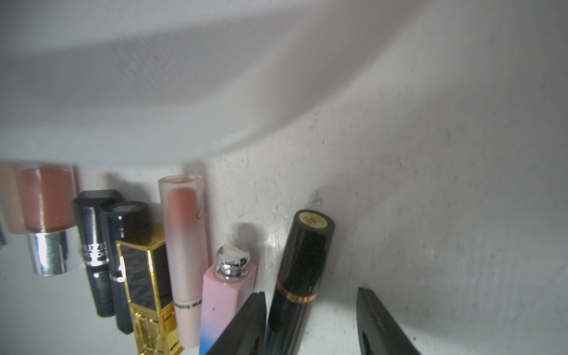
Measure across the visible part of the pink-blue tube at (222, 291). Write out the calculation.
True span ≈ 4.9 cm
Edges: (200, 332), (246, 251)
Span in pixels = √((246 − 200)² + (332 − 251)²) = 93 px
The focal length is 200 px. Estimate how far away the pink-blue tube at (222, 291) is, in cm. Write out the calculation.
Distance from the camera = focal length × true span ÷ span in pixels = 200 × 4.9 ÷ 93 = 10.5 cm
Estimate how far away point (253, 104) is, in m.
0.087
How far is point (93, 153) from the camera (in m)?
0.120
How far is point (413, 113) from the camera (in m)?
0.074
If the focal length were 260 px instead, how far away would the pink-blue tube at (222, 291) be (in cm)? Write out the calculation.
Distance from the camera = focal length × true span ÷ span in pixels = 260 × 4.9 ÷ 93 = 13.7 cm
